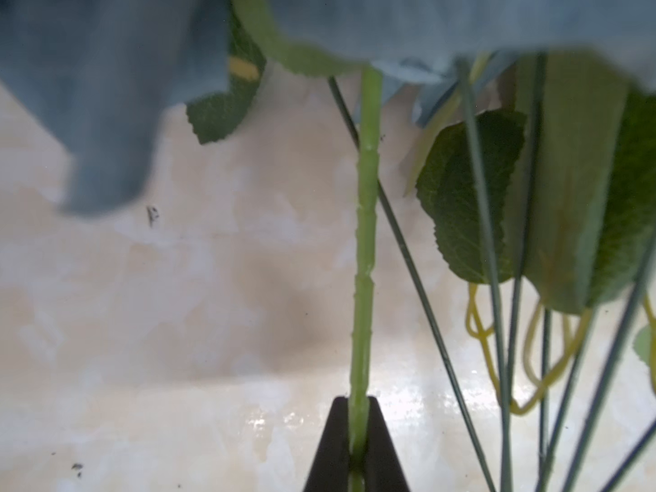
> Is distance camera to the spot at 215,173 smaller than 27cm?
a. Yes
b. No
a.
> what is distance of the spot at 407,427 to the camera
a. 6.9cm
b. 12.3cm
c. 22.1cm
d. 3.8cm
b.
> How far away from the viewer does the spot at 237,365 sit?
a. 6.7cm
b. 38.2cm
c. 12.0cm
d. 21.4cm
c.
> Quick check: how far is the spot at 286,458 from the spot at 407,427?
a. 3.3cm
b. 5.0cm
b.
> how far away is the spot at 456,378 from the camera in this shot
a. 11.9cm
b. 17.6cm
a.
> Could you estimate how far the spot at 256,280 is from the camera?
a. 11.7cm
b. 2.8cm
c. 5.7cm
a.
